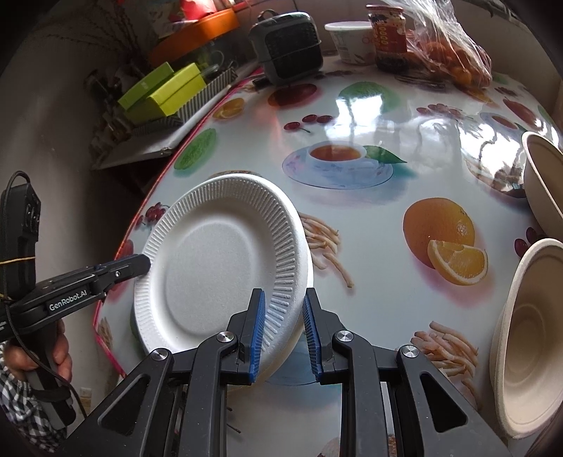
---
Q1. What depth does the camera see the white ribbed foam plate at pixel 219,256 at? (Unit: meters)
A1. 0.164m

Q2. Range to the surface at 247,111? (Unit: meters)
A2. 0.306m

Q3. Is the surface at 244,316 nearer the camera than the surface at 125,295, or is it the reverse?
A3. The surface at 244,316

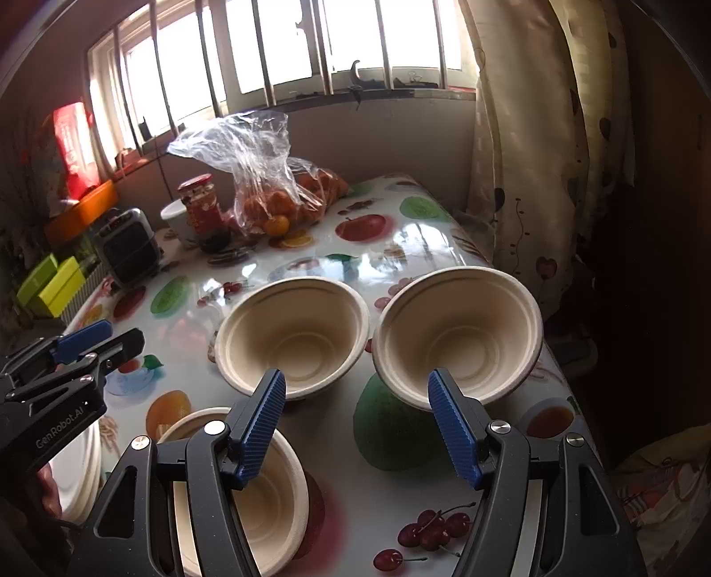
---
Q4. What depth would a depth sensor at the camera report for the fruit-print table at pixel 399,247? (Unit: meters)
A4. 0.363m

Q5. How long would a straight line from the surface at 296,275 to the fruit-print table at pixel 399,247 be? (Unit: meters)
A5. 0.143m

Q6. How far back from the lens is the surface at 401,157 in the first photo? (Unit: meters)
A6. 0.174m

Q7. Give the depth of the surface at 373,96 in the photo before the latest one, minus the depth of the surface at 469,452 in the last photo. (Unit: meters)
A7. 0.163m

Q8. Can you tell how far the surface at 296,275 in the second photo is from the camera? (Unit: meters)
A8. 0.354m

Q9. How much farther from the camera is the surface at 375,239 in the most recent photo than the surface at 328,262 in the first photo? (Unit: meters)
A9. 0.235m

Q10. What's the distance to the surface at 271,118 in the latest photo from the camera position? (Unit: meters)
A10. 0.414m

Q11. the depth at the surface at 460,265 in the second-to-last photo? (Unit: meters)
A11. 0.117m

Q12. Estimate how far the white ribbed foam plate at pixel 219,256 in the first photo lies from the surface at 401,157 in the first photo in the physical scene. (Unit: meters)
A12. 0.187m

